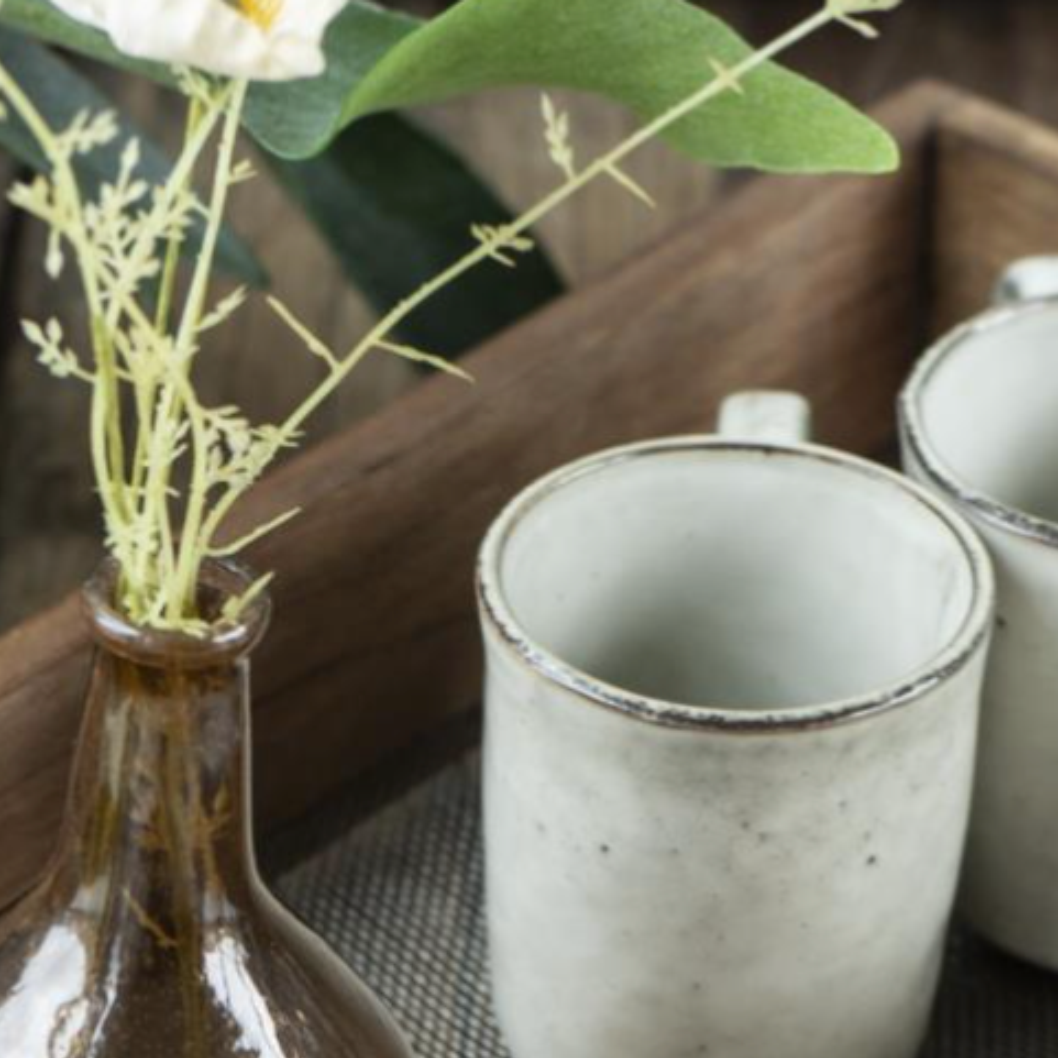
Seen from the camera, the mug rim with dark edge at x=711, y=715 lies at a depth of 767 mm.
The estimated distance from the mug rim with dark edge at x=711, y=715 to the ceramic mug at x=729, y=779 is 11 mm.
The image puts the ceramic mug at x=729, y=779 at a depth of 772 mm.
The 3D distance between the point at x=115, y=742 and the point at x=133, y=777 comes to 6 mm.
A string stretched from the point at x=821, y=911 to the point at x=735, y=797 would measure 29 mm.
